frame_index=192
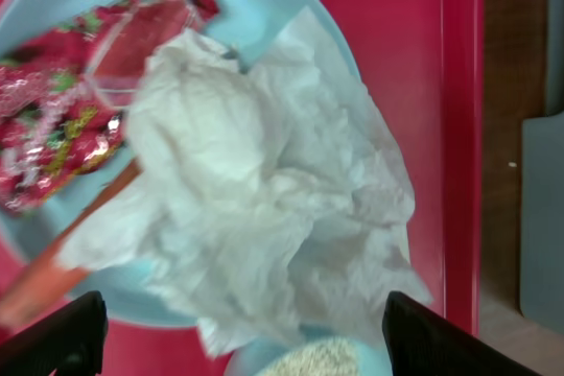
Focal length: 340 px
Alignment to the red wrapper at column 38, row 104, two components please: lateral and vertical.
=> Left: 8.8 cm, up: 4.2 cm.
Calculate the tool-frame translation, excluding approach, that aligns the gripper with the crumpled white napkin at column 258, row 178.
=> Right: 0.5 cm, up: 1.4 cm.
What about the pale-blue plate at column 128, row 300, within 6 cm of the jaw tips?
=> No.
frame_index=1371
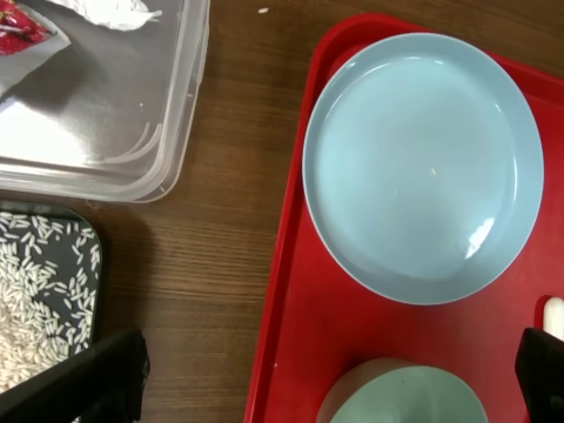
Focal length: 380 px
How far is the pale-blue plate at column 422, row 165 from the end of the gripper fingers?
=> 20.5 cm.
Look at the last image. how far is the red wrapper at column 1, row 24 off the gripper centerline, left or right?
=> Left: 15.6 cm.
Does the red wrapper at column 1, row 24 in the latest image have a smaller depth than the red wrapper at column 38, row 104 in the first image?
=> No.
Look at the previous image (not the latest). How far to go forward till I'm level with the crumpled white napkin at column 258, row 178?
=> 5.8 cm.
